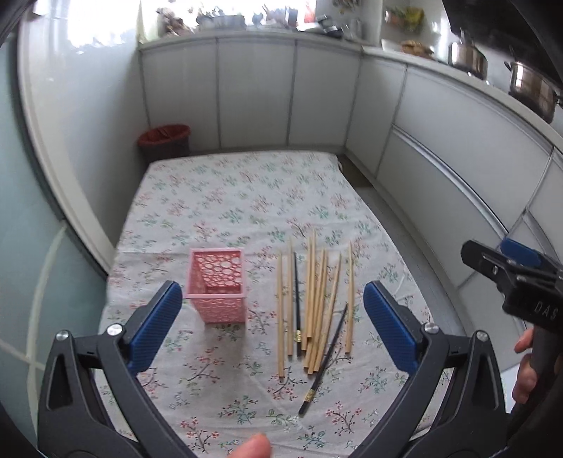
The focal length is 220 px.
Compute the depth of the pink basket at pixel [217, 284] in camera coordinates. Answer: 0.344m
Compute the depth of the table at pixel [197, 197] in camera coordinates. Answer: 0.505m
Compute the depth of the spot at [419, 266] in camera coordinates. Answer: 0.768m
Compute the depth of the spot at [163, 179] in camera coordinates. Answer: 0.546m
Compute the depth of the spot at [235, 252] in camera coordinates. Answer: 0.290m
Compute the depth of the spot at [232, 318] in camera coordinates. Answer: 0.295m
